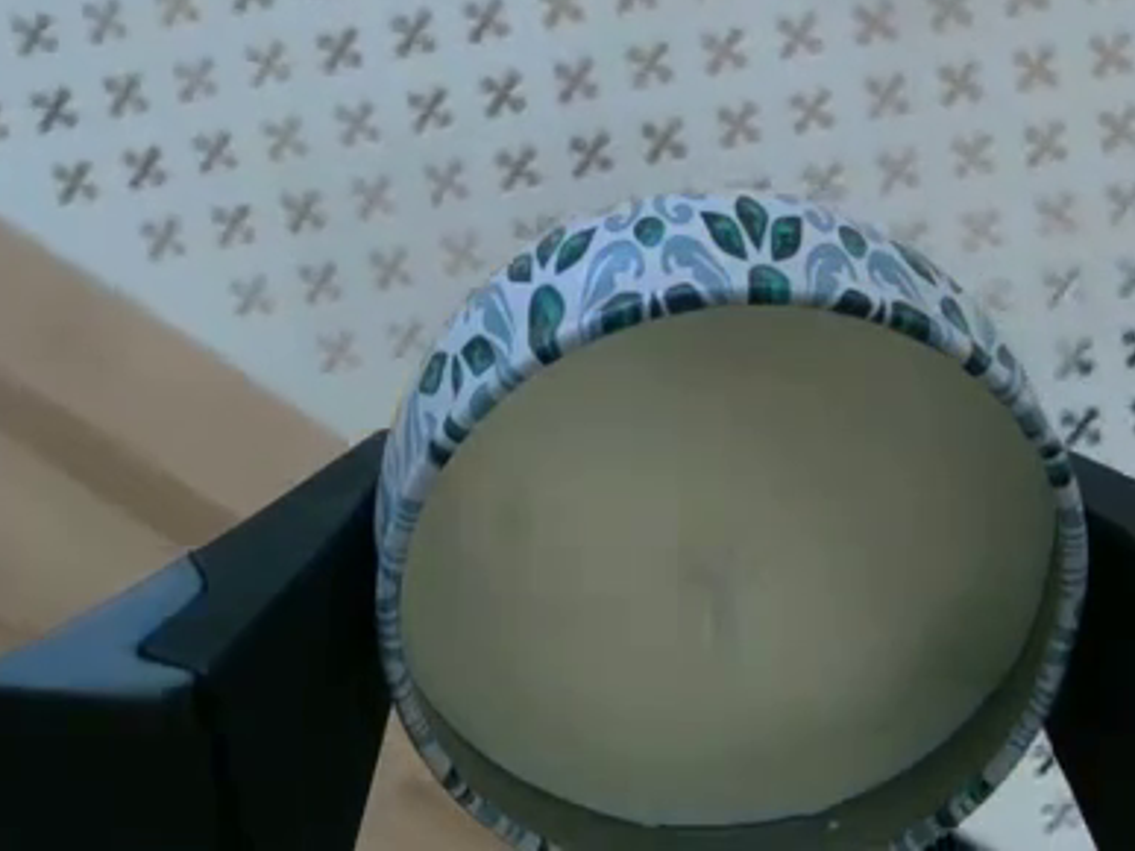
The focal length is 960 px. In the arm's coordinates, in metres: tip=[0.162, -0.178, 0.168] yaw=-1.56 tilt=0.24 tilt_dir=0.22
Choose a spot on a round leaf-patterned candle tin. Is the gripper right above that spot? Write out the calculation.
Round leaf-patterned candle tin: pixel (728, 529)
Going straight down, the gripper lands at: (717, 482)
Gap right in the image ≈ 0.000 m
Gap up in the image ≈ 0.003 m
Image right, in the arm's axes = (cos(yaw), sin(yaw)) = (cos(-1.56), sin(-1.56)) = (0.011, -1.000)
Image up, in the arm's axes = (-sin(yaw), cos(yaw)) = (1.000, 0.011)
Move = gap right * image right + gap up * image up = 0.000 * (0.011, -1.000) + 0.003 * (1.000, 0.011) = (0.003, 0.000) m
Goal = tip + move = (0.162, -0.178) + (0.003, 0.000) = (0.165, -0.178) m
Distance to move = sqrt(0.003^2 + 0.000^2) = 0.003 m
Lined up (within 0.02 m)? 0.003 < 0.02, so yes
